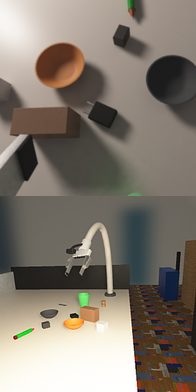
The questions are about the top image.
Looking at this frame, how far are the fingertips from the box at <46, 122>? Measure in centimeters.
~21.7 centimeters

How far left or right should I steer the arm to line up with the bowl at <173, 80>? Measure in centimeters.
10.3 centimeters right

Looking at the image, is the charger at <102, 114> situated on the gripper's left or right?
Left

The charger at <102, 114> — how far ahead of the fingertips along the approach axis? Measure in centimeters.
~20.8 centimeters

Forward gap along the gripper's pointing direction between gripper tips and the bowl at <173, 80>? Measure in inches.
~10.2 inches

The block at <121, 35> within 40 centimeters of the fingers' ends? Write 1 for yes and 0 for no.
1

